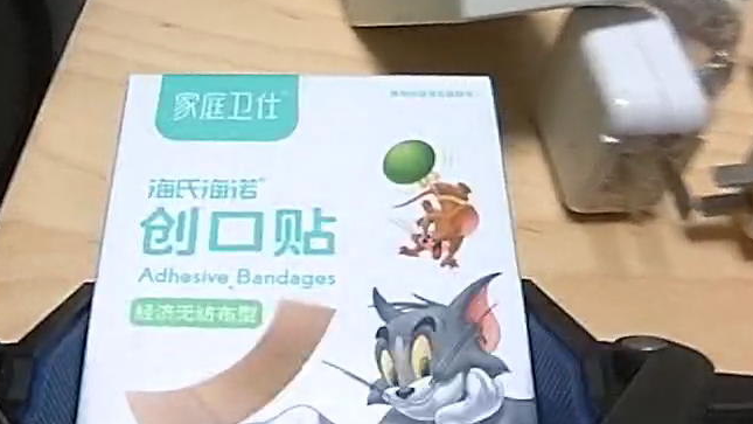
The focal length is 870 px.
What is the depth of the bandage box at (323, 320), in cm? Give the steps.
Physical size ≈ 6.7 cm
Edge pixels: (88, 324), (524, 317)
Size in pixels = √((524 − 88)² + (324 − 317)²) = 436 px
Distance = focal length × physical size / size in pixels = 870 × 6.7 / 436 = 13.4 cm
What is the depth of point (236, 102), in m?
0.158
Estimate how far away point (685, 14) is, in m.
0.236
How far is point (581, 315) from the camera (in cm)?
19.8
